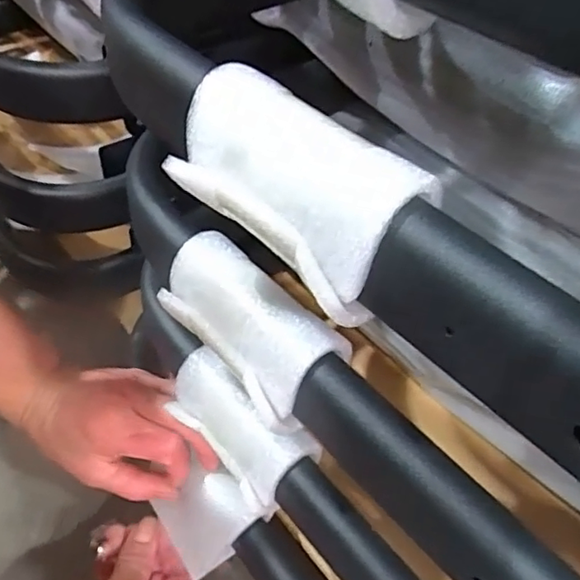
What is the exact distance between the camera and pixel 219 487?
1.106ft

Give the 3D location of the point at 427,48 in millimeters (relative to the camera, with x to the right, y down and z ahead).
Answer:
(78, -138, 326)

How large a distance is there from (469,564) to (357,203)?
4.77 inches

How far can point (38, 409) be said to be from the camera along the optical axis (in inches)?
13.07

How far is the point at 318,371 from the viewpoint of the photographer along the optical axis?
209mm

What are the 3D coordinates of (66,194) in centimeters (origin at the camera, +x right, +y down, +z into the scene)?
(-15.8, -6.7, 40.3)

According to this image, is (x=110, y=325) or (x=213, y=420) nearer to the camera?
(x=213, y=420)

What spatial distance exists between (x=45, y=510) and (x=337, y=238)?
44.3cm

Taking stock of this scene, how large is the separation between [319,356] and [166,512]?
8.22 inches

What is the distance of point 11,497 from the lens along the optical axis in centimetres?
48.2

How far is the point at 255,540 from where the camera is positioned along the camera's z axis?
0.323 meters

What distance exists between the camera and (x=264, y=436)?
0.272 m

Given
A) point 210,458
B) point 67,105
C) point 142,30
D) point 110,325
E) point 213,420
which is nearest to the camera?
point 142,30

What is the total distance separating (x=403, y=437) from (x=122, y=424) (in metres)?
0.183

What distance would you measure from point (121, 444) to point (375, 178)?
234 mm

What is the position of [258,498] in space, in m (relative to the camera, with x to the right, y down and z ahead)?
(-0.015, 0.101, 0.277)

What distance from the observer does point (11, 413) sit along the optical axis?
13.10 inches

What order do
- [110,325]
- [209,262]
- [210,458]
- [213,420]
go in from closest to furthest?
[209,262] → [213,420] → [210,458] → [110,325]

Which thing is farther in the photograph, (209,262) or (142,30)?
(209,262)

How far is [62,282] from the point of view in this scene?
0.464m

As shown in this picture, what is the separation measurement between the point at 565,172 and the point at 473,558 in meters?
0.211

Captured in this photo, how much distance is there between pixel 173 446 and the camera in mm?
321

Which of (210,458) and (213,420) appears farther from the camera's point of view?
(210,458)
